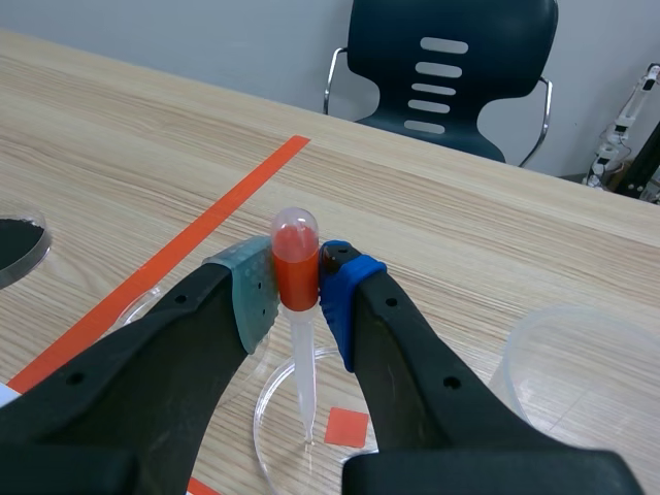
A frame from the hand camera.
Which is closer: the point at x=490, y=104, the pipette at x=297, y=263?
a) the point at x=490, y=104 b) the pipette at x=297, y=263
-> b
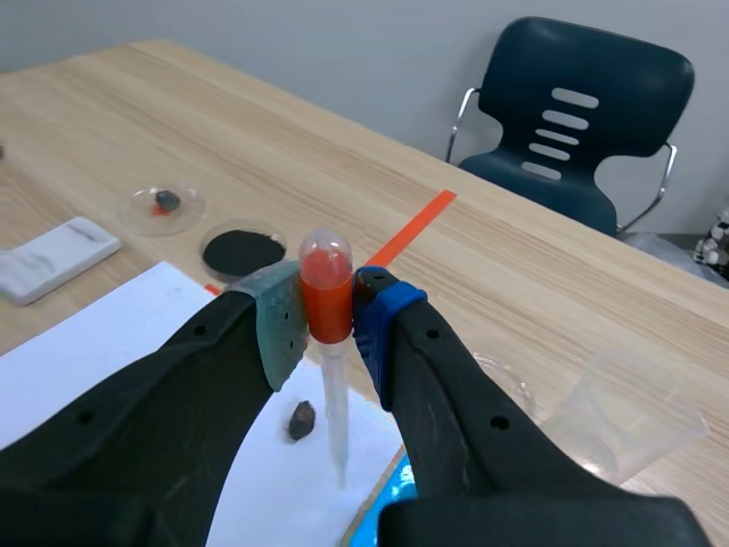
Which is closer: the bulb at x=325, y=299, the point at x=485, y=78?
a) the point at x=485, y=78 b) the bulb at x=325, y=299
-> b
